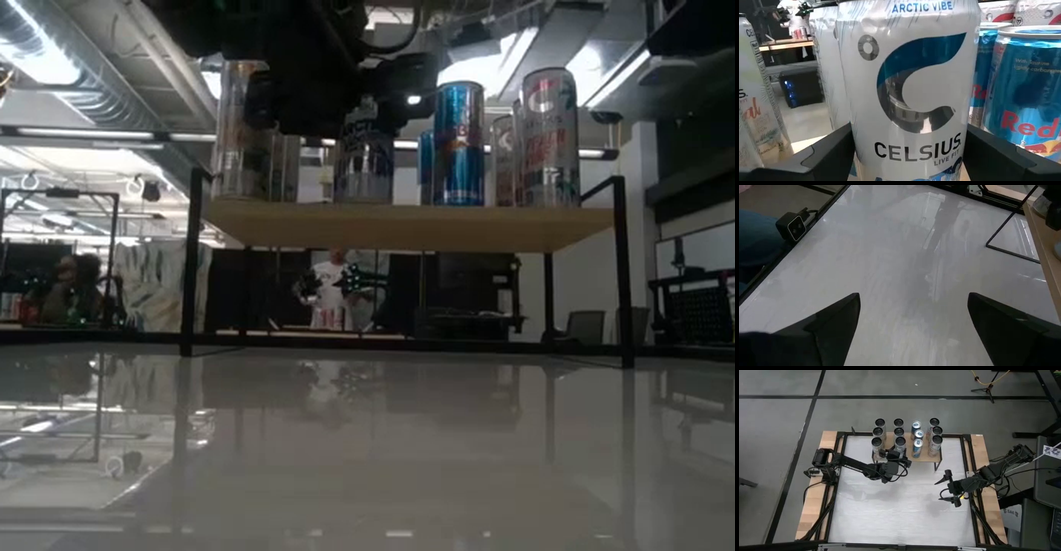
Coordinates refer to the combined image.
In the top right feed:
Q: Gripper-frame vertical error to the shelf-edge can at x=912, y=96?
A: Up by 3.3 centimetres.
